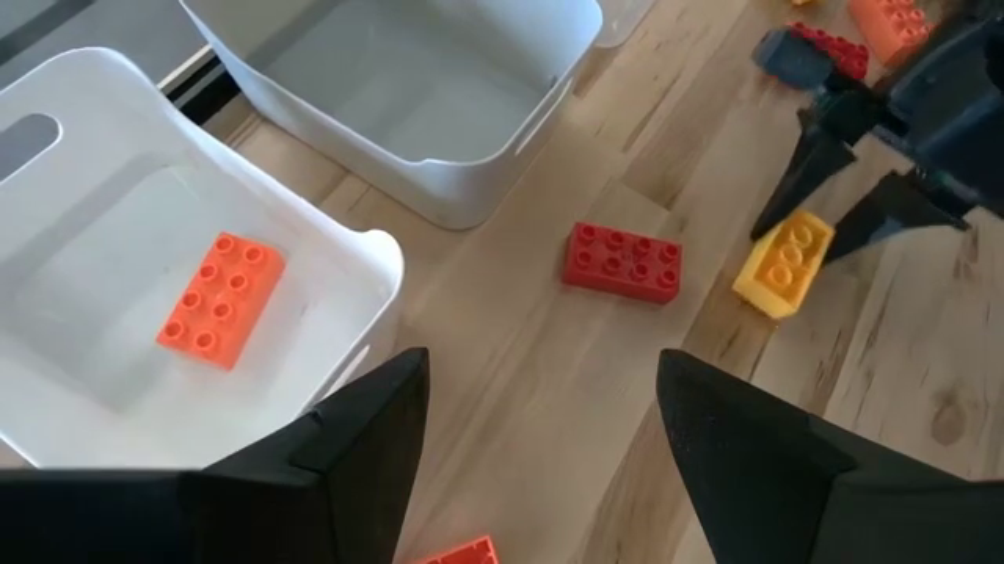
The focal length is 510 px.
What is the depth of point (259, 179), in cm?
24.2
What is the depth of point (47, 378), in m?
0.245
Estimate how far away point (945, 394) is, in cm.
29.3
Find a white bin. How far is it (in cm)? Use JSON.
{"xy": [416, 85], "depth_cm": 32.9}
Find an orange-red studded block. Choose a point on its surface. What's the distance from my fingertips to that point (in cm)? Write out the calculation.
Where the fingertips would meet: at (552, 375), depth ≈ 11.0 cm
Orange-red studded block: at (225, 298), depth ≈ 24.8 cm
Ahead = object depth - fingertip depth = 24.8 - 11.0 = 13.8 cm
Right of the fingertips ≈ -14.8 cm
Down from the fingertips ≈ -1.3 cm
Distance = sqrt(ahead^2 + right^2 + down^2) = sqrt(13.8^2 + (-14.8)^2 + (-1.3)^2) = 20.3 cm
